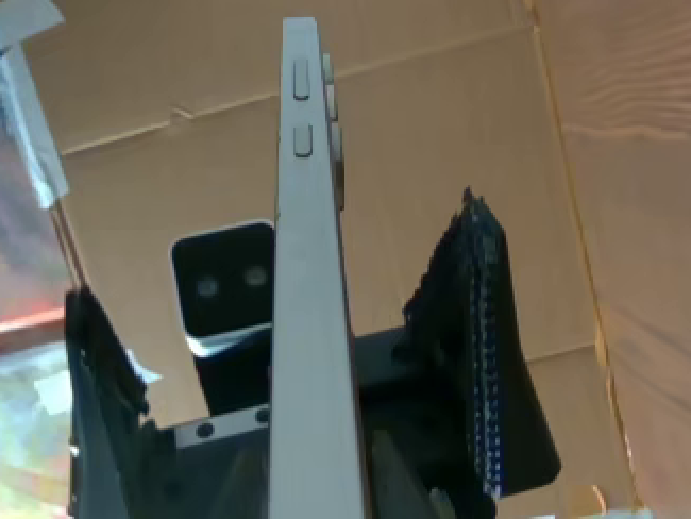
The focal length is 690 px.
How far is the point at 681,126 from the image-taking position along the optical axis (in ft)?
1.684

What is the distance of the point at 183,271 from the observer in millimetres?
254

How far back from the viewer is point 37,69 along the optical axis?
75.8 centimetres

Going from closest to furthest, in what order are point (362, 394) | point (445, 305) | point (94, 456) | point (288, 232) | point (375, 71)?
point (288, 232), point (94, 456), point (445, 305), point (362, 394), point (375, 71)

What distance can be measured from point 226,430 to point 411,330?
0.222 ft

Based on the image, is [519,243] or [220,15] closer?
[220,15]

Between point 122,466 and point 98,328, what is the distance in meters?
0.034

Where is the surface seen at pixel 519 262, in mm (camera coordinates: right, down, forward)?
(202, 3, 822)

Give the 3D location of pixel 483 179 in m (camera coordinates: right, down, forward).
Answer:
(0.156, -0.092, 0.800)

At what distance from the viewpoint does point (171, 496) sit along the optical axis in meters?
0.209

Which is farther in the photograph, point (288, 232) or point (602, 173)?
point (602, 173)

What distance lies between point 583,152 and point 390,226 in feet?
0.732

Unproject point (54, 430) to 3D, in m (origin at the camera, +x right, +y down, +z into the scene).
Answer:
(-0.360, 0.211, 0.833)

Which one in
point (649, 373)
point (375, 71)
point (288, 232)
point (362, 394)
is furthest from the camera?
point (375, 71)

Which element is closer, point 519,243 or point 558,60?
point 558,60

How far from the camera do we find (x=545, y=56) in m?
0.773

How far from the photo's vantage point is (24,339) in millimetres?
813

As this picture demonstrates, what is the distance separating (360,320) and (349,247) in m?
0.089

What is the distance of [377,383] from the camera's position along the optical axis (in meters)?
0.219

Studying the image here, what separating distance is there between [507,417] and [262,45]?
26.15 inches

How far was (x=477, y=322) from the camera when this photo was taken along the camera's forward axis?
0.545ft

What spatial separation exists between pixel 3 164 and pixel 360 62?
43.0 cm

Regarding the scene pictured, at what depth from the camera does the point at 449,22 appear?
765 millimetres
